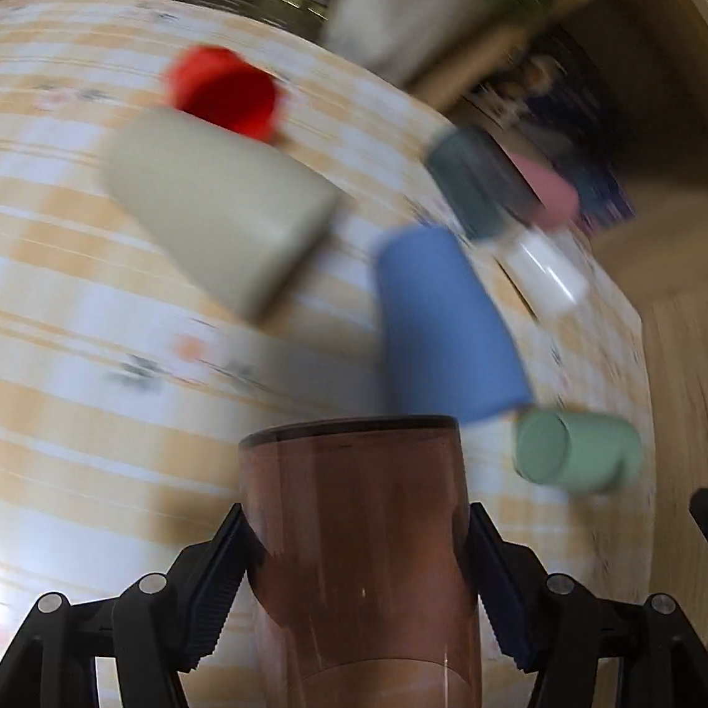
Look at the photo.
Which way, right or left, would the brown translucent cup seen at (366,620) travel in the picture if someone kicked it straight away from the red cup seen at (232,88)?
Right
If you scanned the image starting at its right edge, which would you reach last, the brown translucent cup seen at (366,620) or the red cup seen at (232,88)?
The red cup
